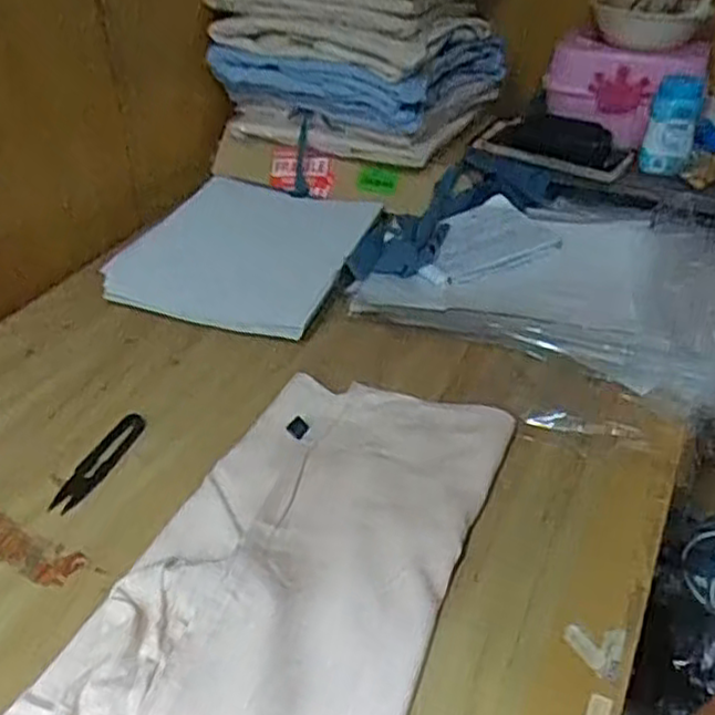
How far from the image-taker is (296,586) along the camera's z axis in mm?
476

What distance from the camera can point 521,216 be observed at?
841 millimetres

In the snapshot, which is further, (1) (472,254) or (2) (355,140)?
(2) (355,140)

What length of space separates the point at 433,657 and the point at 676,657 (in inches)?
19.11

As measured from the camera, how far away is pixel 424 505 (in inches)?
20.99

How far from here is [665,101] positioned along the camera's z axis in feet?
2.628

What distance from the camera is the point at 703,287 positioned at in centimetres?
71.8

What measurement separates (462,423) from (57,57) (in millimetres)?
530

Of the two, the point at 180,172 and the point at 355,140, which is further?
the point at 180,172

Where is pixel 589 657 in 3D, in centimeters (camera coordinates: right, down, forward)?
(13.7, 17.8, 45.3)

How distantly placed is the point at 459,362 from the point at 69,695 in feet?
1.343

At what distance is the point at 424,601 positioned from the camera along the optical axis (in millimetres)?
473

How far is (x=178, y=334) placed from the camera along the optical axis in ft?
2.333

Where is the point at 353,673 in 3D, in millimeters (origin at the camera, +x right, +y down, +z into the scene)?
(-2, 180, 436)

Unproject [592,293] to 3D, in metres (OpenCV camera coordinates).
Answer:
(0.221, -0.060, 0.717)

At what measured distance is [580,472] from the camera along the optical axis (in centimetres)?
57.8

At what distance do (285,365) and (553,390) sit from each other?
0.234m

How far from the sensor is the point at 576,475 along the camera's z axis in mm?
575

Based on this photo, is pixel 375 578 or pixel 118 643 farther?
pixel 375 578

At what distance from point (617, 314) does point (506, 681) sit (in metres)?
0.355

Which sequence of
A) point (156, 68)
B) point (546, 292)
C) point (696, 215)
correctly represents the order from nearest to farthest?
point (546, 292) → point (696, 215) → point (156, 68)

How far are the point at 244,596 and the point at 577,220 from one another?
558 millimetres

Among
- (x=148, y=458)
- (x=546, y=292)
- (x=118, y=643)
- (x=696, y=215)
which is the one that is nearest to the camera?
(x=118, y=643)
